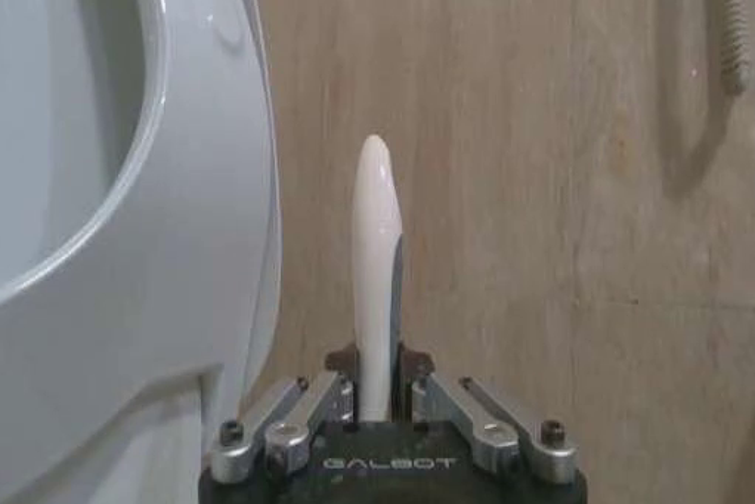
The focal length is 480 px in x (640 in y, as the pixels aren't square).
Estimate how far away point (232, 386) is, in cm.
29.2
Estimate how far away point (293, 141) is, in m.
0.671
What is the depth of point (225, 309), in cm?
27.4
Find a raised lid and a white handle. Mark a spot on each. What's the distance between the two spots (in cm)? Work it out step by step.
Raised lid: pixel (59, 151), depth ≈ 24.9 cm
White handle: pixel (377, 277), depth ≈ 19.4 cm
Difference across the image ≈ 17.1 cm
Depth difference = 24.9 - 19.4 = 5.5 cm
Distance = √(difference across the image² + depth difference²) = √(17.1² + 5.5²) = 18.0 cm
